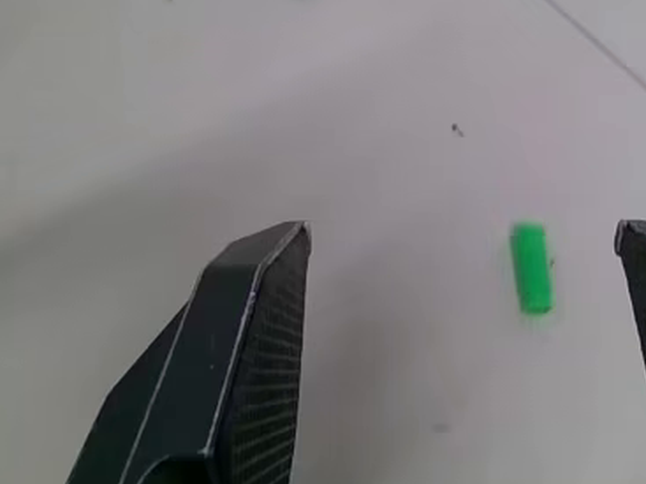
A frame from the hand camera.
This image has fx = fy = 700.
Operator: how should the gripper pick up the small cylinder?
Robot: grip gently across its narrow sides
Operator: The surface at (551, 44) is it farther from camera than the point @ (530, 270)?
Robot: Yes
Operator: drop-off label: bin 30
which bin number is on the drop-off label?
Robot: bin 30
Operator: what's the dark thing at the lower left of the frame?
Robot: a gripper finger
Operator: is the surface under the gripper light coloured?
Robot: Yes, it's a whitish surface.
